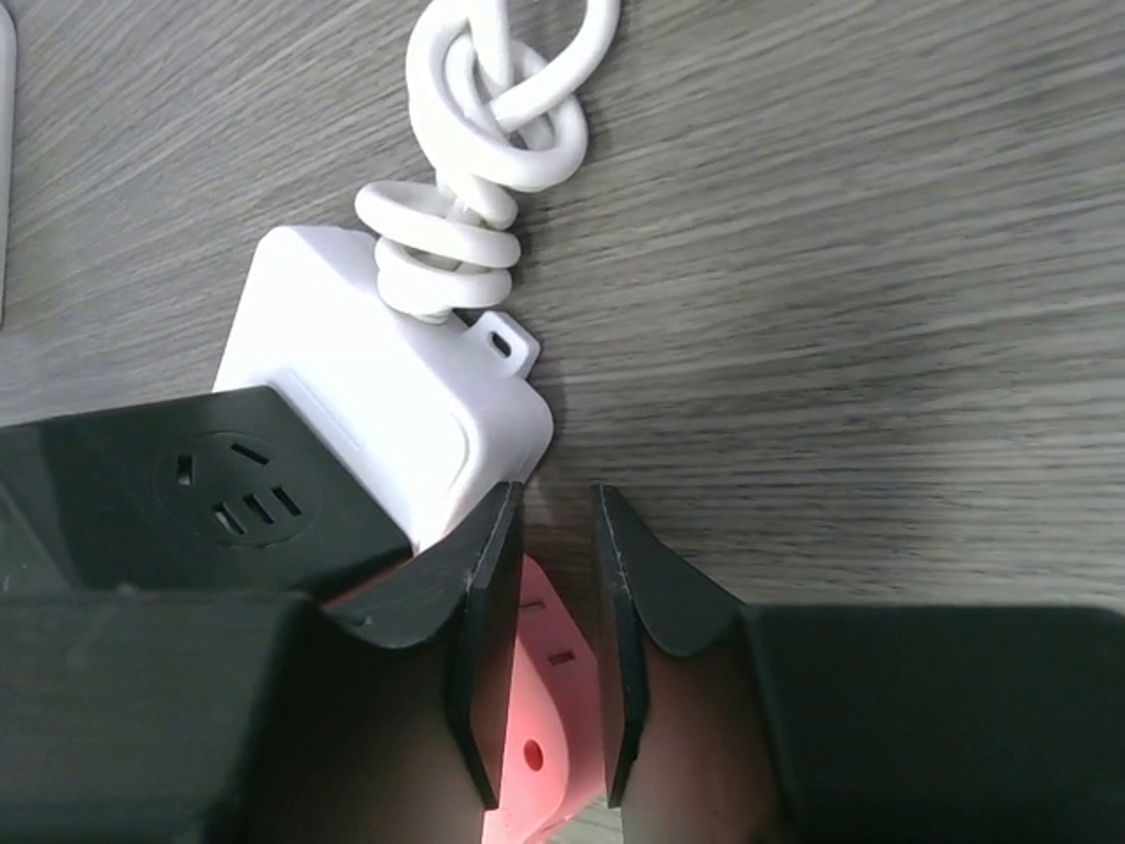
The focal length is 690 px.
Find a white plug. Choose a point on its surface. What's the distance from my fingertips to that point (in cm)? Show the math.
Where the fingertips would meet: at (552, 504), depth ≈ 14.9 cm
White plug: at (428, 408), depth ≈ 13.8 cm
Forward = object depth − fingertip depth = 13.8 − 14.9 = -1.1 cm
Right of the fingertips ≈ -2.5 cm
Down from the fingertips ≈ -2.0 cm
Distance = √(forward² + right² + down²) = √((-1.1)² + (-2.5)² + (-2.0)²) = 3.4 cm
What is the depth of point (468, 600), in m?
0.086
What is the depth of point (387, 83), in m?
0.168
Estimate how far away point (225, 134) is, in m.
0.208
